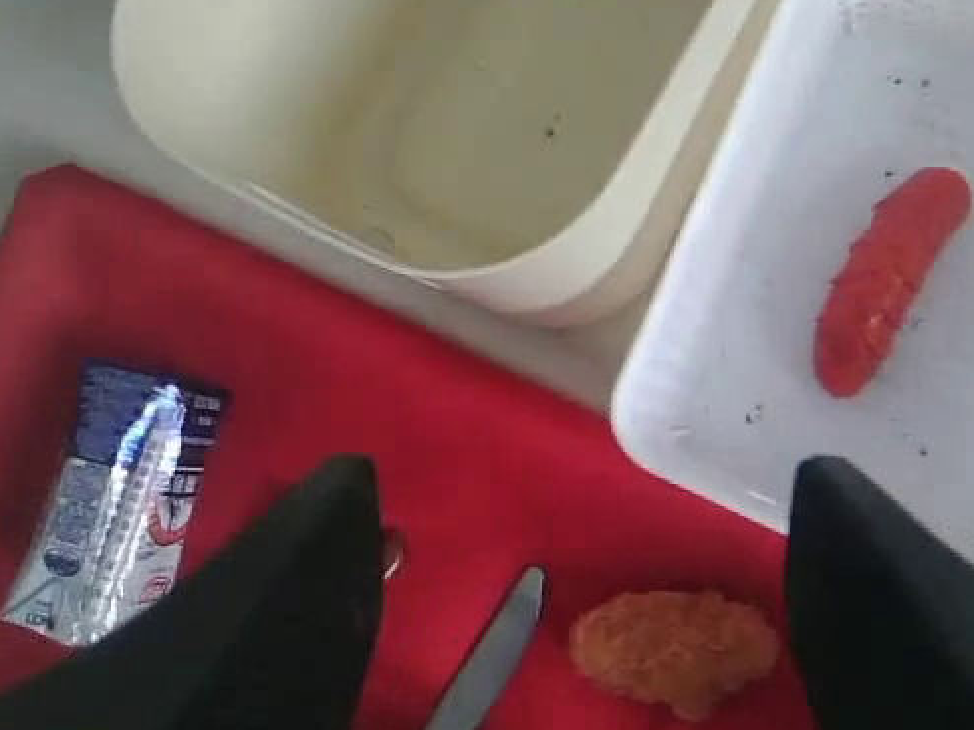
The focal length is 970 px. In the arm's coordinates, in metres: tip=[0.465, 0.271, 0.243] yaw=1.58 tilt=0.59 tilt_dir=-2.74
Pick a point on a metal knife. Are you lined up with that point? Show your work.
Metal knife: pixel (487, 671)
Spot straight below the gripper: (738, 467)
Error right in the picture ~ -0.094 m
Error up in the picture ~ -0.077 m
Picture right, in the arm's axes = (cos(yaw), sin(yaw)) = (cos(1.58), sin(1.58)) = (-0.009, 1.000)
Picture up, in the arm's axes = (-sin(yaw), cos(yaw)) = (-1.000, -0.009)
Move = error right * picture right + error up * picture up = -0.094 * (-0.009, 1.000) + (-0.077) * (-1.000, -0.009) = (0.078, -0.093) m
Target = tip + move = (0.465, 0.271) + (0.078, -0.093) = (0.543, 0.178) m
Distance to move = sqrt(0.078**2 + (-0.093)**2) = 0.121 m
Lined up (within 0.02 m)? 0.121 >= 0.02, so no
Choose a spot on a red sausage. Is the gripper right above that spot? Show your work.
Red sausage: pixel (883, 274)
Spot straight below the gripper: (738, 467)
Error right in the picture ~ 0.054 m
Error up in the picture ~ 0.071 m
Picture right, in the arm's axes = (cos(yaw), sin(yaw)) = (cos(1.58), sin(1.58)) = (-0.009, 1.000)
Picture up, in the arm's axes = (-sin(yaw), cos(yaw)) = (-1.000, -0.009)
Move = error right * picture right + error up * picture up = 0.054 * (-0.009, 1.000) + 0.071 * (-1.000, -0.009) = (-0.071, 0.053) m
Target = tip + move = (0.465, 0.271) + (-0.071, 0.053) = (0.394, 0.324) m
Distance to move = sqrt((-0.071)**2 + 0.053**2) = 0.089 m
Lined up (within 0.02 m)? 0.089 >= 0.02, so no
